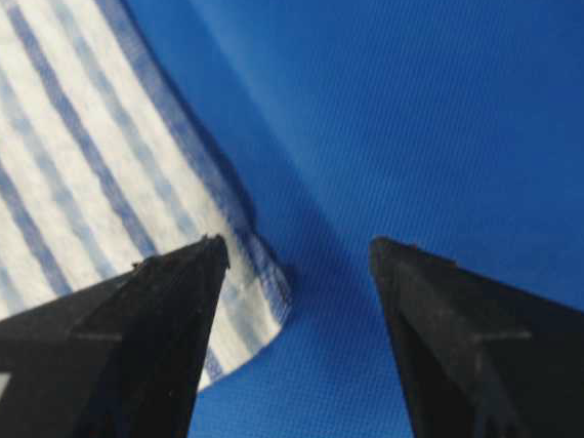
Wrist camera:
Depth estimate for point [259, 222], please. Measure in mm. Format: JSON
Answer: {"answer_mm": 201}
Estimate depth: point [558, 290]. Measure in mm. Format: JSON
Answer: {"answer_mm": 194}
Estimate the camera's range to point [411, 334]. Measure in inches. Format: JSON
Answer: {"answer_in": 5.4}
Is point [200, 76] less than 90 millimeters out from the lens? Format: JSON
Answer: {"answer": false}
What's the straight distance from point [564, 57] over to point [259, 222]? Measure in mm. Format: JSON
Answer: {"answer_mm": 108}
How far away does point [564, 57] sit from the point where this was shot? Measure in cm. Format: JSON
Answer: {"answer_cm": 20.7}
